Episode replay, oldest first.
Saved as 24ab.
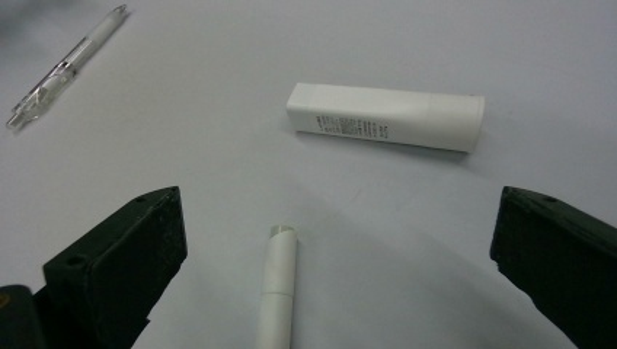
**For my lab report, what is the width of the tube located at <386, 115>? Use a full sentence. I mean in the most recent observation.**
The span of the tube located at <386, 115> from edge to edge is 2.4 centimetres.

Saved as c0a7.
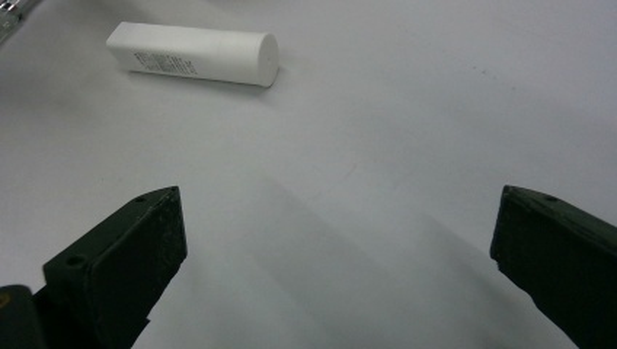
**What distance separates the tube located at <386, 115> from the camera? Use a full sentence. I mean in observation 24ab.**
In camera coordinates, the tube located at <386, 115> has a depth of 14.0 centimetres.

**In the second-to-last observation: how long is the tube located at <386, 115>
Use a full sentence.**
The object referred to as the tube located at <386, 115> is roughly 8.7 centimetres long.

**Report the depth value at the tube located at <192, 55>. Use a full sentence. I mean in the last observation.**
The z-distance from the camera to the tube located at <192, 55> is 15.3 centimetres.

